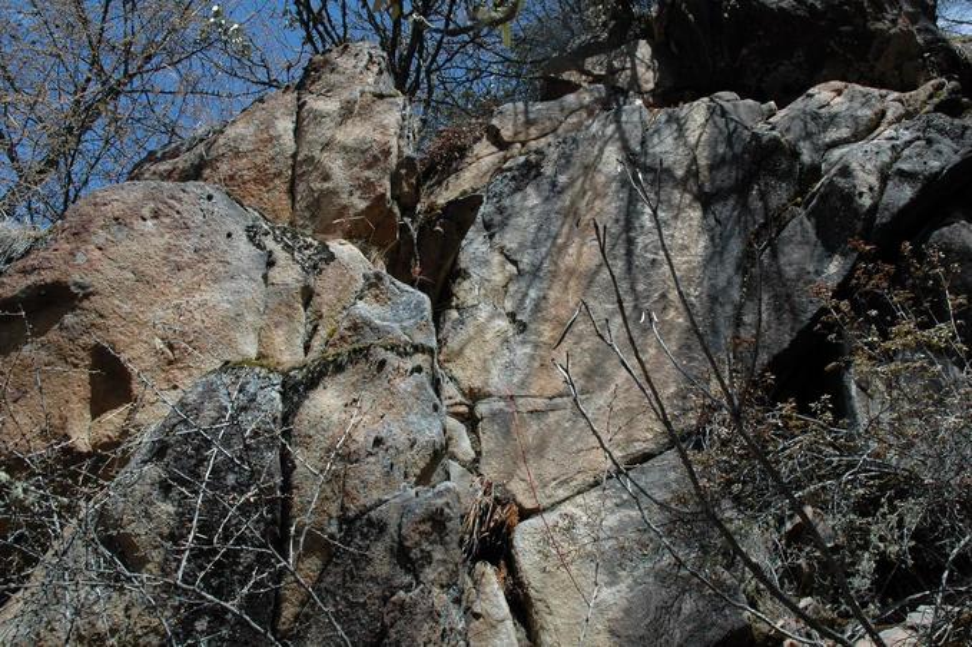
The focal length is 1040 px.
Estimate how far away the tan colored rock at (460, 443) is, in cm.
473.4
